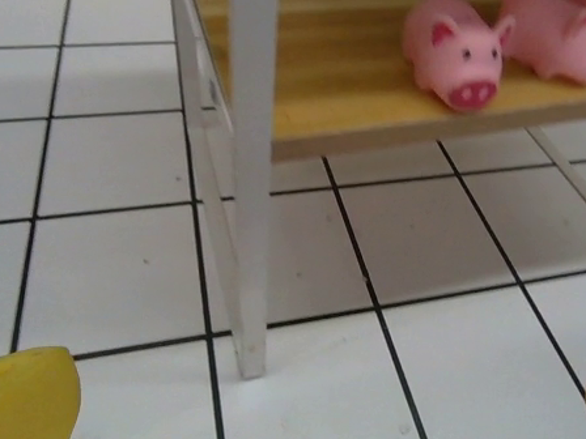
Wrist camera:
Which one is closer to the lens, the spot at (x=487, y=89) or the spot at (x=531, y=276), in this image?
the spot at (x=487, y=89)

Find the distance between the spot at (x=531, y=276) and the spot at (x=249, y=97).
268mm

What's the camera depth reading for the spot at (x=577, y=237)?
362mm

